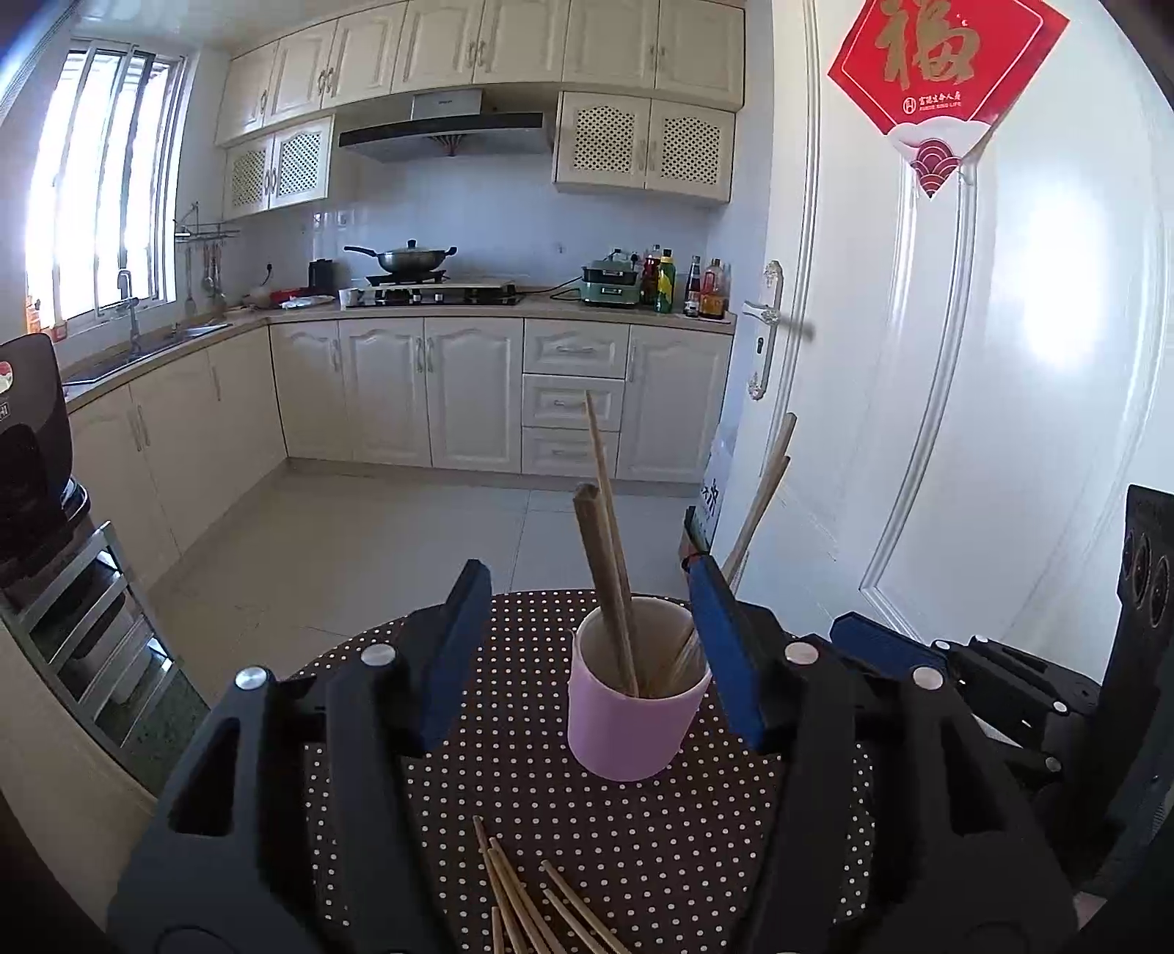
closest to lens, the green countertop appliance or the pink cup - the pink cup
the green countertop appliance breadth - 234 millimeters
